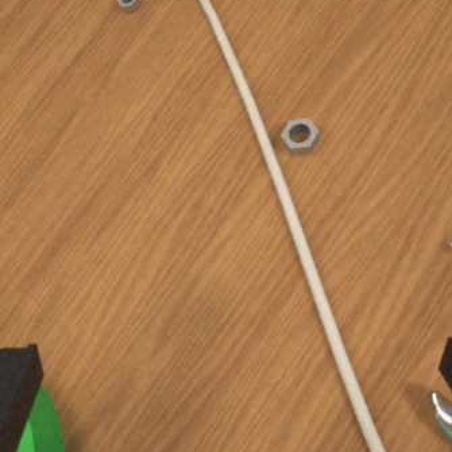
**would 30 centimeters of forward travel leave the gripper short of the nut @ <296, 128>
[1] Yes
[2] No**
2

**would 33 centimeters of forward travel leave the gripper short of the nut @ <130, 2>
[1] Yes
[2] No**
2

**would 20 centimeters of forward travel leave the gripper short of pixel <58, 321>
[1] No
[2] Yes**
1

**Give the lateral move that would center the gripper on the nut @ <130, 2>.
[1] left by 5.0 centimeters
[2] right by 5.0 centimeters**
1

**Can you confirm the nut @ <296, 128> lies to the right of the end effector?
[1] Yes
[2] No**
1

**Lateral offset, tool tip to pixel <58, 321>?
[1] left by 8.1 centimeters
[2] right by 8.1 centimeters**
1

